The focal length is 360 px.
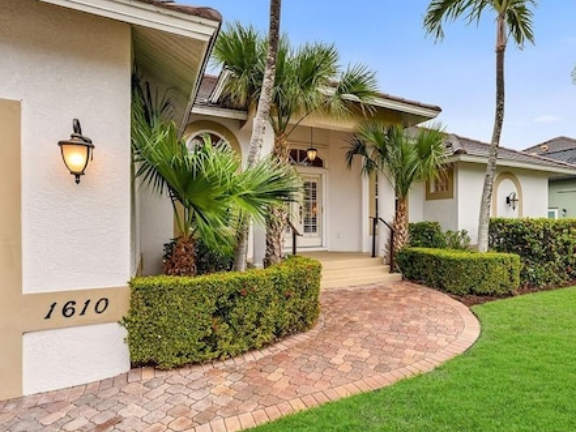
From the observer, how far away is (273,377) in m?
4.19

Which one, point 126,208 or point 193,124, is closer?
point 126,208

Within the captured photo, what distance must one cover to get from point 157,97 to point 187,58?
176 cm

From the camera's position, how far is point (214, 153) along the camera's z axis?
4842 mm

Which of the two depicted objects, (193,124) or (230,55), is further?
(193,124)

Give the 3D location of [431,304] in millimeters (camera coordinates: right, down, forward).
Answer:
(2974, 1831, 7013)

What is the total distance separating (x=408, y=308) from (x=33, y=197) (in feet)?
19.6

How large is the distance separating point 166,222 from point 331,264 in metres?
4.11

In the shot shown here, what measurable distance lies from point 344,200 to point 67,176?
335 inches

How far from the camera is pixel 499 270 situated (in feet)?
25.4

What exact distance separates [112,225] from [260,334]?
233cm

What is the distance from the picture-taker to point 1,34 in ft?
14.0

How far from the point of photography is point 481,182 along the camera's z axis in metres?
11.6

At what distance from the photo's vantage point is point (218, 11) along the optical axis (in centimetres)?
484

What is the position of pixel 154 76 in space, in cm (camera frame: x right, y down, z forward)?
(-218, -235, 659)

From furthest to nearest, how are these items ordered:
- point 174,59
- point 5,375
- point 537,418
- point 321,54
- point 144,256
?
point 144,256 > point 321,54 > point 174,59 > point 5,375 > point 537,418

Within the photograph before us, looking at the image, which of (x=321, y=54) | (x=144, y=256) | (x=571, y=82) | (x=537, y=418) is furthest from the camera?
(x=571, y=82)

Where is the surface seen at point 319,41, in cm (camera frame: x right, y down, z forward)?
(65, -334, 702)

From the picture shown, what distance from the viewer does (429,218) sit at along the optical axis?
12.3 m

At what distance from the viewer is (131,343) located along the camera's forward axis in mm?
4550

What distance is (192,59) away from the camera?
5490mm

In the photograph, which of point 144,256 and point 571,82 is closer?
point 144,256

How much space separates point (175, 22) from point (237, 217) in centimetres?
245
